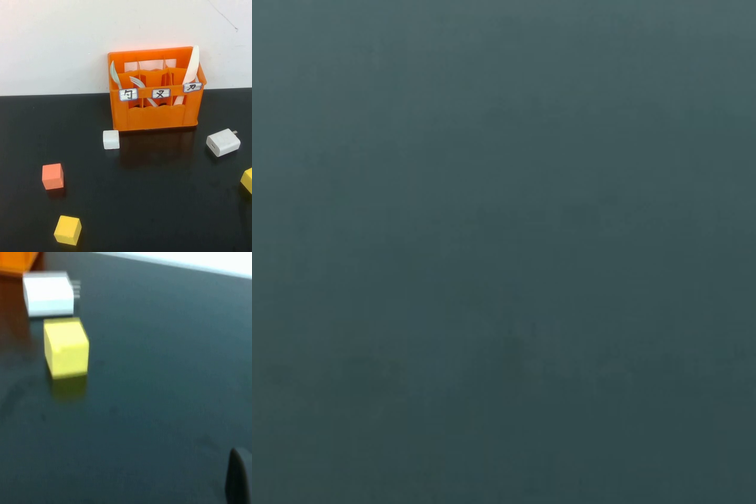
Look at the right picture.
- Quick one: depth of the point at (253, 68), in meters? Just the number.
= 0.445
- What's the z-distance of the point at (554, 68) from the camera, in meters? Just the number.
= 0.453
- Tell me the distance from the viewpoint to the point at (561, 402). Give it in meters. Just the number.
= 0.328
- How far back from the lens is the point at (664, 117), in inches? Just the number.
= 17.0
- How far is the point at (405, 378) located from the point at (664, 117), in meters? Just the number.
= 0.139
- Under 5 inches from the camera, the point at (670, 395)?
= No
